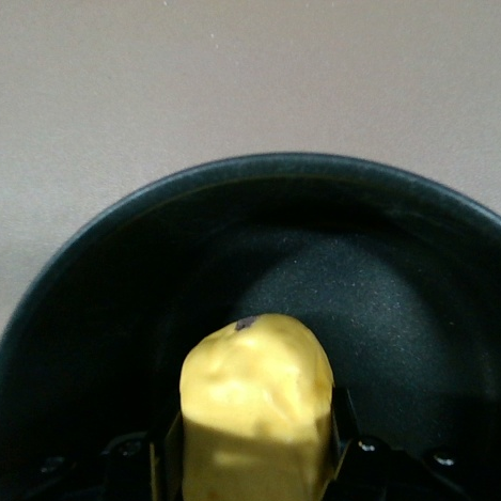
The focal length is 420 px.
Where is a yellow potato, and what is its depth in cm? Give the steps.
Pixel: (255, 406)
Endpoints: (181, 413), (333, 413)
Size in pixels = 333 - 181 = 152 px
Physical size ~ 4.9 cm
Distance = focal length * physical size / size in pixels = 420 * 4.9 / 152 = 13.5 cm
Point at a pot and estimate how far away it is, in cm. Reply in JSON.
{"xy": [457, 321], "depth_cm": 16.5}
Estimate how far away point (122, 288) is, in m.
0.147
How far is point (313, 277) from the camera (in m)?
0.176
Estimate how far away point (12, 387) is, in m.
0.114
